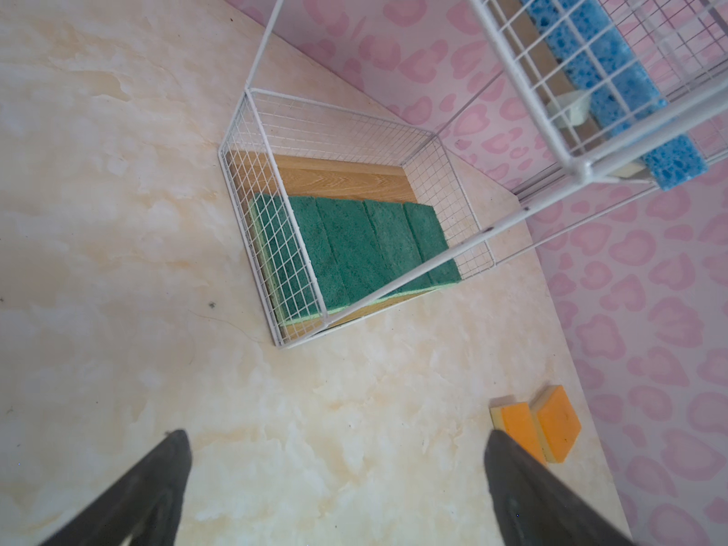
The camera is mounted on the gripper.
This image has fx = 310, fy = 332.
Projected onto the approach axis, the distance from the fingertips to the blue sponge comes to 88 millimeters.
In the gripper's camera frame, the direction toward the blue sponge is up.
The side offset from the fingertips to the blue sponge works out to 164 millimeters to the right.
